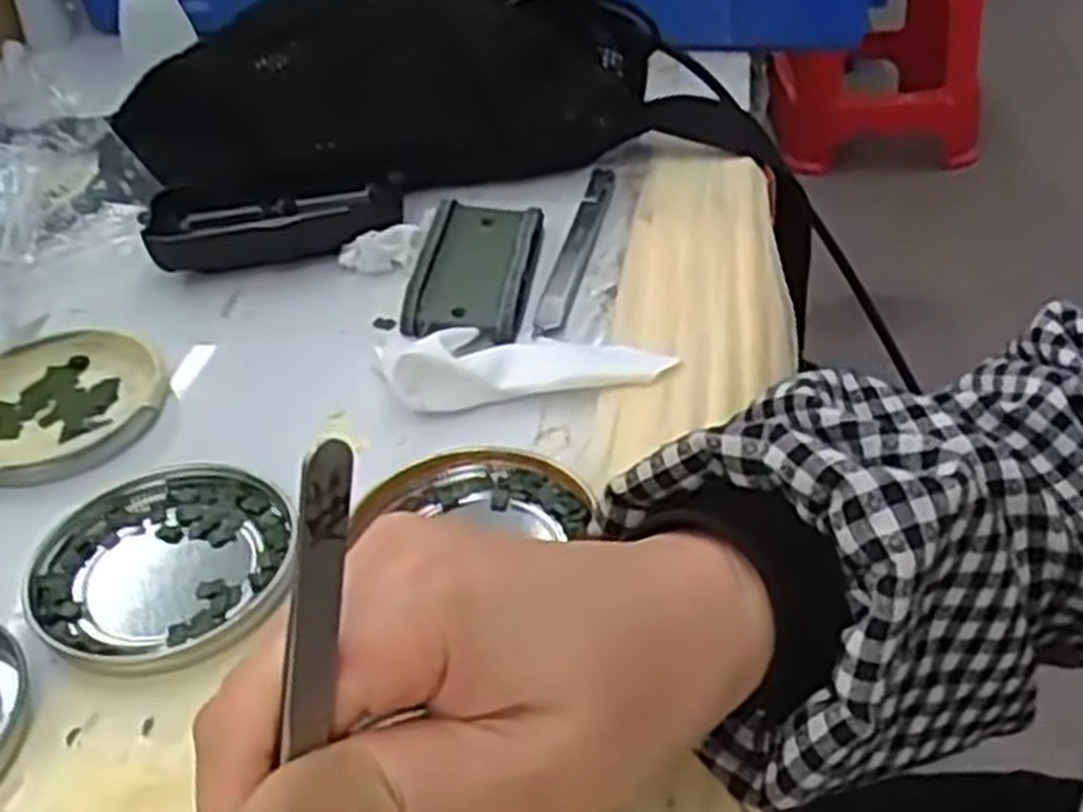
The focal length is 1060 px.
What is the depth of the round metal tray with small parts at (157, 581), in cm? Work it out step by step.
Edges: (24, 578), (291, 578)
Real size ≈ 8.2 cm
Size in pixels = 291 − 24 = 267 px
Distance from the camera = focal length × real size ÷ size in pixels = 1060 × 8.2 ÷ 267 = 32.6 cm
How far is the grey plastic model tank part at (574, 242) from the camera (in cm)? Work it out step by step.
Edges: (607, 168), (543, 336)
Real size ≈ 7.9 cm
Size in pixels = √((607 − 543)² + (336 − 168)²) = 180 px
Distance from the camera = focal length × real size ÷ size in pixels = 1060 × 7.9 ÷ 180 = 46.5 cm
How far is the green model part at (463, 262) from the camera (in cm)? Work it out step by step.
Edges: (403, 334), (540, 209)
Real size ≈ 7.7 cm
Size in pixels = √((540 − 403)² + (334 − 209)²) = 185 px
Distance from the camera = focal length × real size ÷ size in pixels = 1060 × 7.7 ÷ 185 = 44.1 cm
